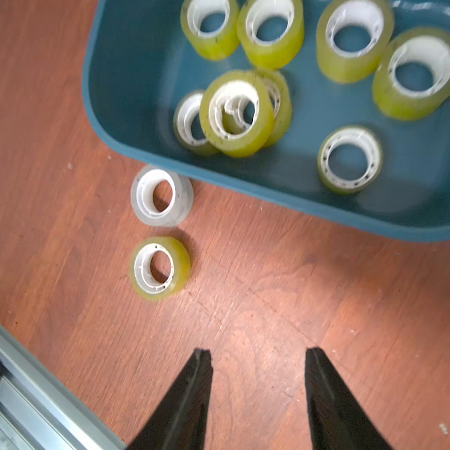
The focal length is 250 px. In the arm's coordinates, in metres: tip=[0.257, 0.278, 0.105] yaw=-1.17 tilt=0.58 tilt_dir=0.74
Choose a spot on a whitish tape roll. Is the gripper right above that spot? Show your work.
Whitish tape roll: at (161, 195)
Where the gripper would land: (291, 306)
Offset right in the picture ≈ -0.111 m
Offset up in the picture ≈ 0.081 m
Picture right, in the arm's axes = (cos(yaw), sin(yaw)) = (cos(-1.17), sin(-1.17)) = (0.390, -0.921)
Picture up, in the arm's axes = (-sin(yaw), cos(yaw)) = (0.921, 0.390)
Move = offset right × picture right + offset up × picture up = -0.111 × (0.390, -0.921) + 0.081 × (0.921, 0.390) = (0.031, 0.134) m
New position = tip + move = (0.257, 0.278) + (0.031, 0.134) = (0.288, 0.412) m
Length of the move = √(0.031² + 0.134²) = 0.138 m
Lined up (within 0.02 m)? 0.138 ≥ 0.02, so no
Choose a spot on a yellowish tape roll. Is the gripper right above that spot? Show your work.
Yellowish tape roll: at (160, 268)
Where the gripper would land: (291, 306)
Offset right in the picture ≈ -0.111 m
Offset up in the picture ≈ 0.022 m
Picture right, in the arm's axes = (cos(yaw), sin(yaw)) = (cos(-1.17), sin(-1.17)) = (0.390, -0.921)
Picture up, in the arm's axes = (-sin(yaw), cos(yaw)) = (0.921, 0.390)
Move = offset right × picture right + offset up × picture up = -0.111 × (0.390, -0.921) + 0.022 × (0.921, 0.390) = (-0.023, 0.111) m
New position = tip + move = (0.257, 0.278) + (-0.023, 0.111) = (0.234, 0.389) m
Length of the move = √((-0.023)² + 0.111²) = 0.113 m
Lined up (within 0.02 m)? 0.113 ≥ 0.02, so no
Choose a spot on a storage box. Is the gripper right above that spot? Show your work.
Storage box: at (418, 229)
Where the gripper would land: (291, 306)
Offset right in the picture ≈ 0.063 m
Offset up in the picture ≈ 0.049 m
Picture right, in the arm's axes = (cos(yaw), sin(yaw)) = (cos(-1.17), sin(-1.17)) = (0.390, -0.921)
Picture up, in the arm's axes = (-sin(yaw), cos(yaw)) = (0.921, 0.390)
Move = offset right × picture right + offset up × picture up = 0.063 × (0.390, -0.921) + 0.049 × (0.921, 0.390) = (0.070, -0.039) m
New position = tip + move = (0.257, 0.278) + (0.070, -0.039) = (0.327, 0.239) m
Length of the move = √(0.070² + (-0.039)²) = 0.080 m
Lined up (within 0.02 m)? 0.080 ≥ 0.02, so no
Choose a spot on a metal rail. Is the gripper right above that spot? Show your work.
Metal rail: at (8, 389)
Where the gripper would land: (291, 306)
Offset right in the picture ≈ -0.276 m
Offset up in the picture ≈ -0.093 m
Picture right, in the arm's axes = (cos(yaw), sin(yaw)) = (cos(-1.17), sin(-1.17)) = (0.390, -0.921)
Picture up, in the arm's axes = (-sin(yaw), cos(yaw)) = (0.921, 0.390)
Move = offset right × picture right + offset up × picture up = -0.276 × (0.390, -0.921) + (-0.093) × (0.921, 0.390) = (-0.193, 0.218) m
New position = tip + move = (0.257, 0.278) + (-0.193, 0.218) = (0.064, 0.496) m
Length of the move = √((-0.193)² + 0.218²) = 0.291 m
Lined up (within 0.02 m)? 0.291 ≥ 0.02, so no
